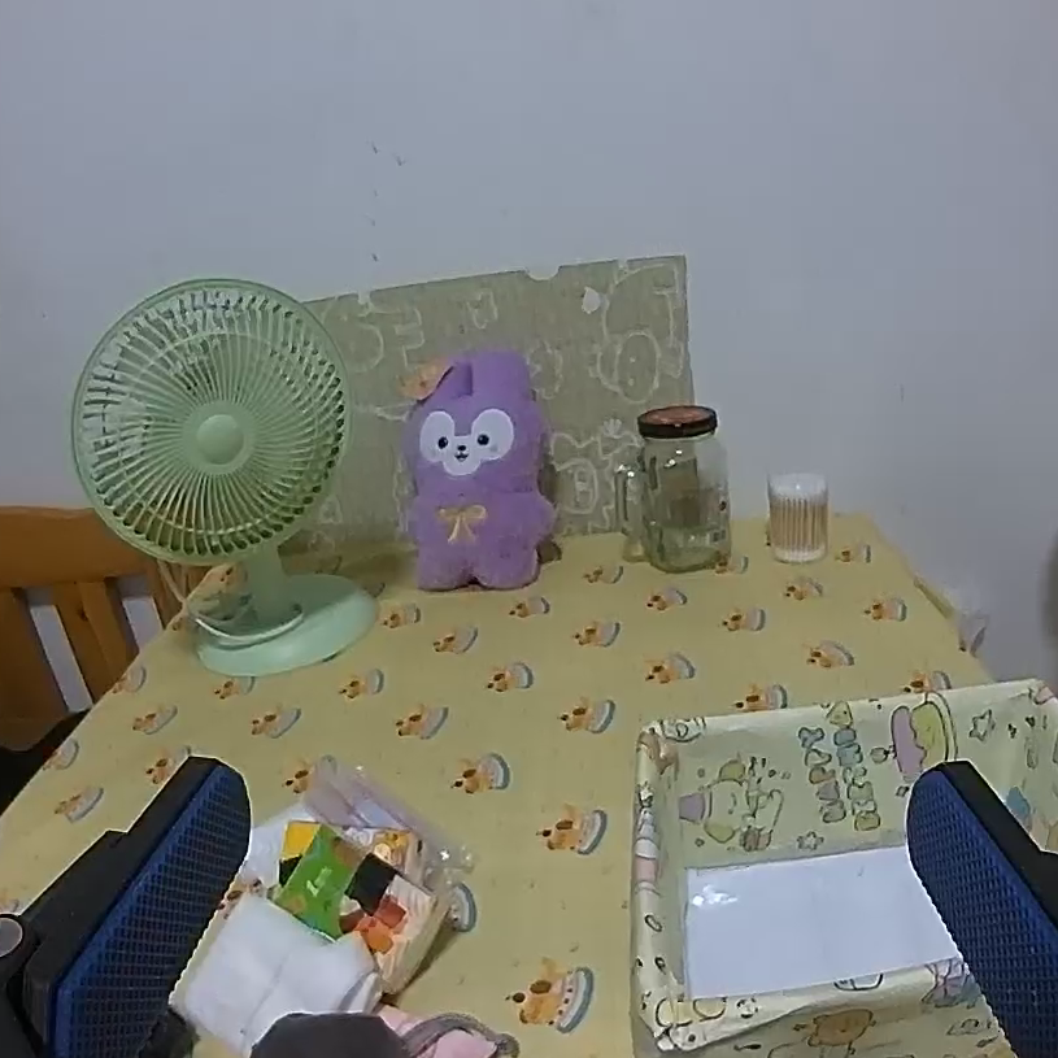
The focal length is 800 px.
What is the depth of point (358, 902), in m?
0.33
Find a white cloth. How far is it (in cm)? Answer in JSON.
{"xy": [261, 966], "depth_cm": 30.1}
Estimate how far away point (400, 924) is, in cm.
32.4
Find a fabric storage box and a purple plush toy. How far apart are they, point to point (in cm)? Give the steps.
Fabric storage box: at (831, 989), depth ≈ 20.3 cm
Purple plush toy: at (478, 521), depth ≈ 72.7 cm
Gap across the image ≈ 22.3 cm
Depth gap = 72.7 - 20.3 = 52.4 cm
Total distance = √(gap across the image² + depth gap²) = √(22.3² + 52.4²) = 56.9 cm
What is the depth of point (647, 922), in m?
0.24
